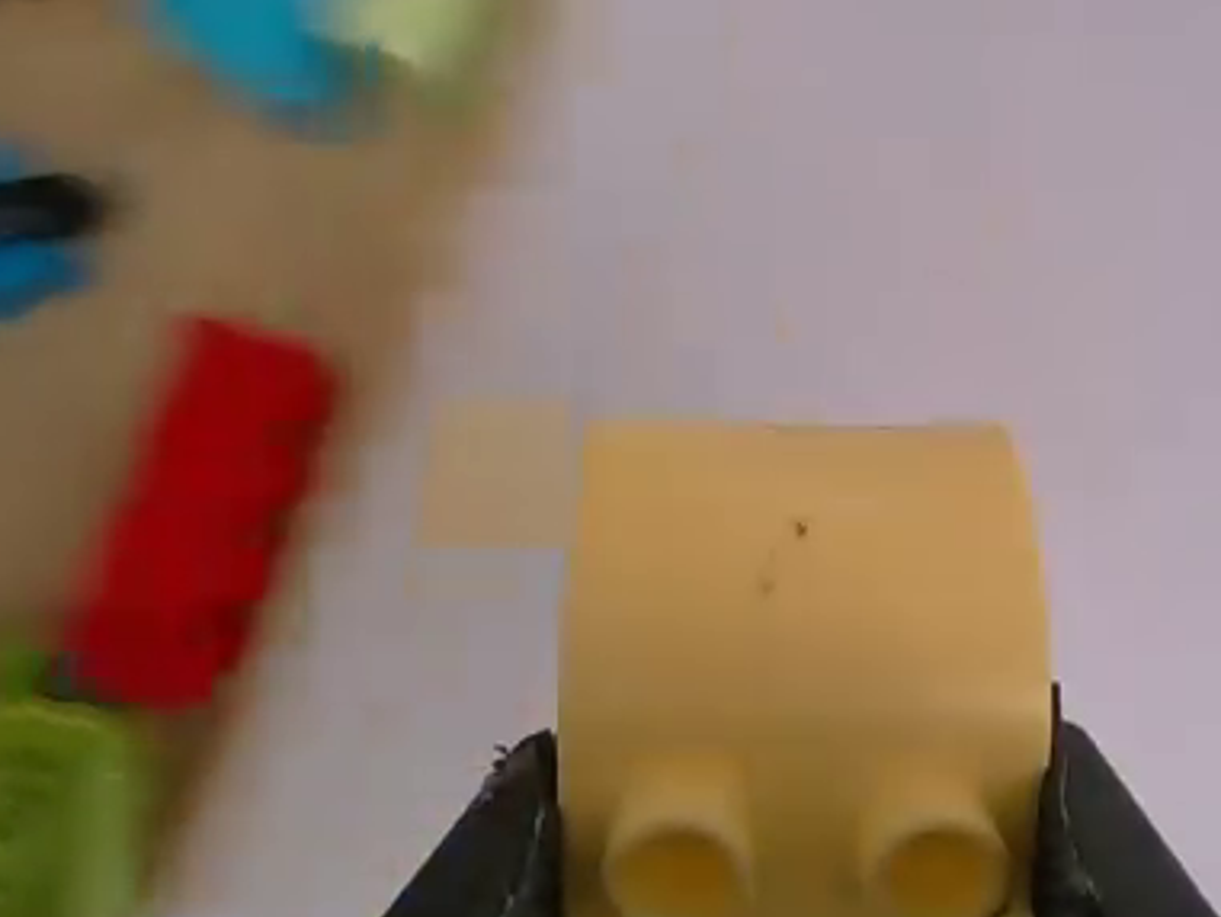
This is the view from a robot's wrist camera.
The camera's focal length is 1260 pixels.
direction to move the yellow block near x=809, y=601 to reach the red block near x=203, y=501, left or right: left
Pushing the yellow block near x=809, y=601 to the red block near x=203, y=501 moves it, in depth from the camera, farther
